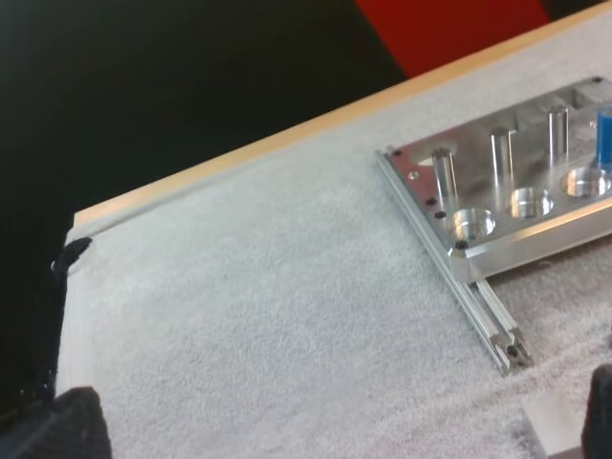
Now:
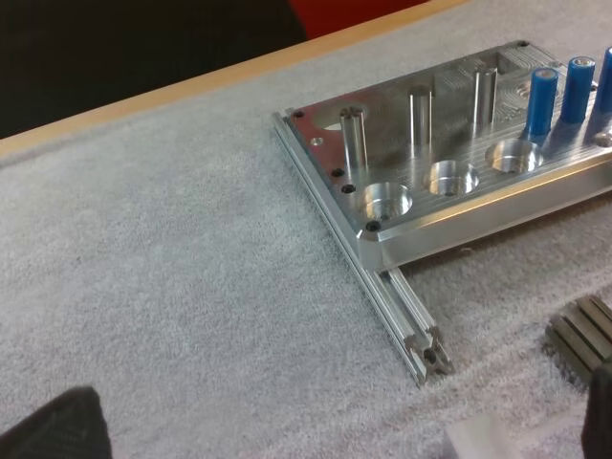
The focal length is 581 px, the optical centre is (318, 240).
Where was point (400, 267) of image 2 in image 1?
[486, 278]
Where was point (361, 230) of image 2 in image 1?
[452, 249]
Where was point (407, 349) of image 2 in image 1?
[493, 346]
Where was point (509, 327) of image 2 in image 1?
[582, 328]
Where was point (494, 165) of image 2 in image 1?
[568, 191]
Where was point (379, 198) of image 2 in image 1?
[466, 221]
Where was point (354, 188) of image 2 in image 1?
[445, 214]
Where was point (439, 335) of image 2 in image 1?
[520, 334]
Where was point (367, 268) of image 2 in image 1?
[458, 280]
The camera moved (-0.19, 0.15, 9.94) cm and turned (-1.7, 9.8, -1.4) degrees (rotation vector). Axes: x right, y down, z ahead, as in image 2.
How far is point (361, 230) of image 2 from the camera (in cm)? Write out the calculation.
Match in image 1: (452, 249)
Lens distortion: small
Corrected for the turn = (452, 249) rotated by (1.7, -9.8, 1.4) degrees = (350, 234)
Disparity in x = 350 - 361 = -11 px
Pixels from centre = 350 - 318 = 32 px
Depth = (focal length × move right - pixels from centre × move ahead) / disparity = (581 × (-0.19) - 32 × 9.94) / (-11) = (-110.39 - 318.08) / (-11) = -428.47 / (-11) = 39.0 cm
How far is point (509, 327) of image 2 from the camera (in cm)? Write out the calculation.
Match in image 1: (582, 328)
Lens distortion: small
Corrected for the turn = (582, 328) rotated by (1.7, -9.8, 1.4) degrees = (467, 311)
Disparity in x = 467 - 509 = -42 px
Pixels from centre = 467 - 318 = 149 px
Depth = (focal length × move right - pixels from centre × move ahead) / disparity = (581 × (-0.19) - 149 × 9.94) / (-42) = (-110.39 - 1481.06) / (-42) = -1591.45 / (-42) = 37.9 cm
